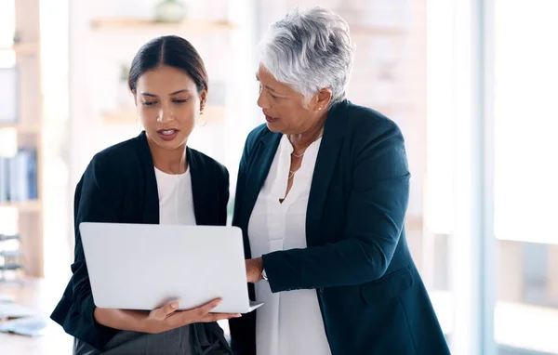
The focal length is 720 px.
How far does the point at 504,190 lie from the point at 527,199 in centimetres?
12

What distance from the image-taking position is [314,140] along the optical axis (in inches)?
74.4

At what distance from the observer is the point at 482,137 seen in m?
3.36

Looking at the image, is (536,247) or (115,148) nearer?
(115,148)

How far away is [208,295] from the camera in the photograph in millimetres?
1569

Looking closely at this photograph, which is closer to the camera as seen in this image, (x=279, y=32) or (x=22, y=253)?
(x=279, y=32)

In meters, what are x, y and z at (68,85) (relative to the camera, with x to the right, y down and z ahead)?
(-1.20, -0.53, 4.11)

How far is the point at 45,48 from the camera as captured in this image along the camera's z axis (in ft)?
13.4

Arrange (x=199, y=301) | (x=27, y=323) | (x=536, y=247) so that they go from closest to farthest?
(x=199, y=301) < (x=27, y=323) < (x=536, y=247)

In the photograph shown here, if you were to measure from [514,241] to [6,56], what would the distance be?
2.86m

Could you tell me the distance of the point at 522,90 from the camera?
10.5 feet

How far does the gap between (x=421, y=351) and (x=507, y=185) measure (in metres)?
1.65

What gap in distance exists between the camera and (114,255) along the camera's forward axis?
1.54m

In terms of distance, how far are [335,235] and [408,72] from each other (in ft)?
6.53

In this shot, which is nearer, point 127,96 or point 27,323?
point 27,323

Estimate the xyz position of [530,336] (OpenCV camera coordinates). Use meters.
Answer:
(1.13, 0.72, 3.25)

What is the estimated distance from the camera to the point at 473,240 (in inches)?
133

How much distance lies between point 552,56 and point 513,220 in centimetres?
74

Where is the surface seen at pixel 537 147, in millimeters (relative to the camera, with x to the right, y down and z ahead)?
(1137, -133, 3174)

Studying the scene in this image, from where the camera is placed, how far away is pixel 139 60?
1800mm

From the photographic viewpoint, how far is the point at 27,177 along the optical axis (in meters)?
3.96

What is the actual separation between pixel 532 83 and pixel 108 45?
2.35 m

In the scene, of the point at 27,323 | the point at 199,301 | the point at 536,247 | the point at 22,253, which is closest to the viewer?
the point at 199,301
